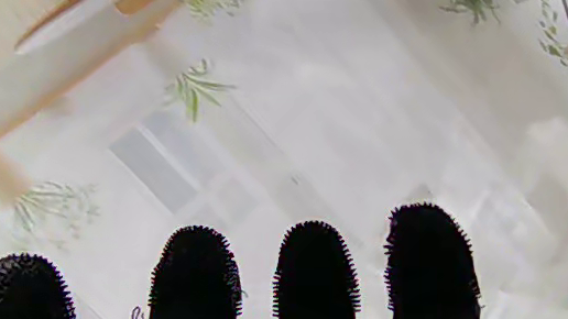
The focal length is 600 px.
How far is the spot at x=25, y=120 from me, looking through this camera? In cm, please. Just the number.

59.3

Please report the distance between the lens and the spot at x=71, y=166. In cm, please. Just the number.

60.1

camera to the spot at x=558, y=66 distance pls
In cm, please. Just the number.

101.7

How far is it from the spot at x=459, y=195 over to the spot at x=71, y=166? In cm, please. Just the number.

50.6

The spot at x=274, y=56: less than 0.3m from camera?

Nope.

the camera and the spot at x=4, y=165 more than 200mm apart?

Yep.

